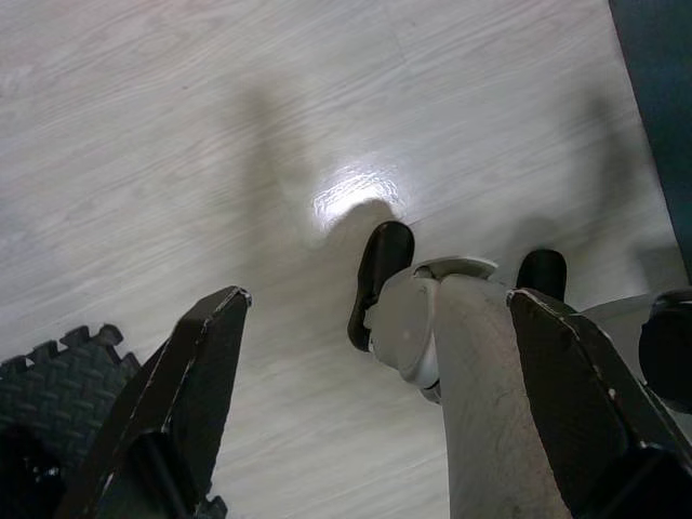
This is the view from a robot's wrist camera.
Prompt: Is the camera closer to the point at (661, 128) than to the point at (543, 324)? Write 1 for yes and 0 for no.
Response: 0

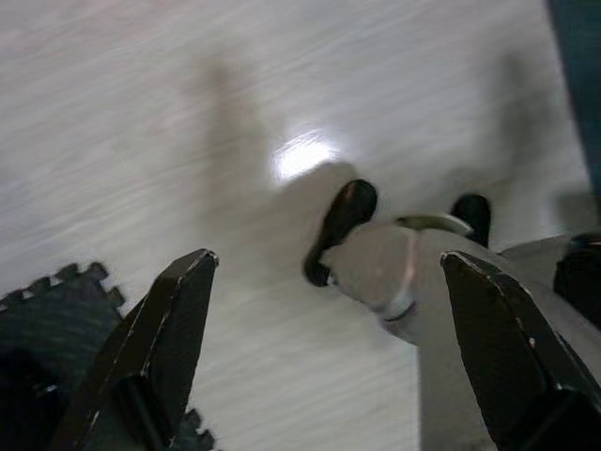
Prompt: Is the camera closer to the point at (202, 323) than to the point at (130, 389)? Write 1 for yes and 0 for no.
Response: 0

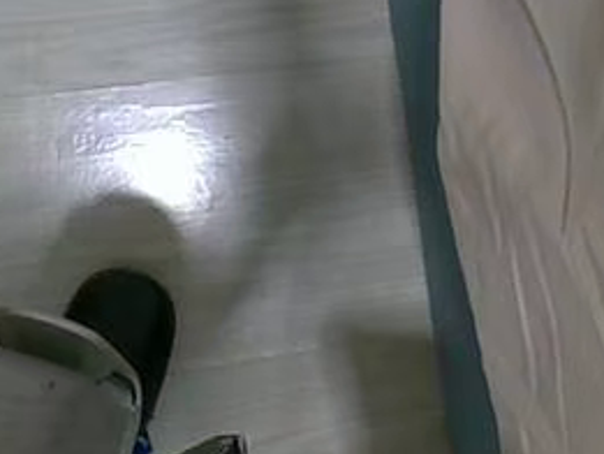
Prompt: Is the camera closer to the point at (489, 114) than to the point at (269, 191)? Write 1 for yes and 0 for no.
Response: 1

